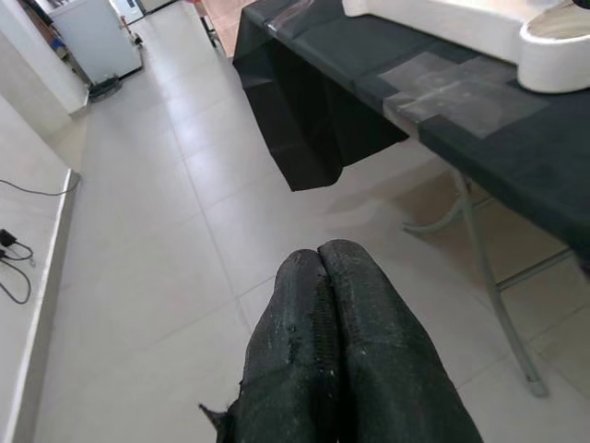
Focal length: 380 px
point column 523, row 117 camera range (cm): 25.8
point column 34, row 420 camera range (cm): 109.2
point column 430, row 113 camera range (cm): 31.2
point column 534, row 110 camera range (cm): 25.9
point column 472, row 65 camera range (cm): 33.0
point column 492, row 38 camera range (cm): 32.5
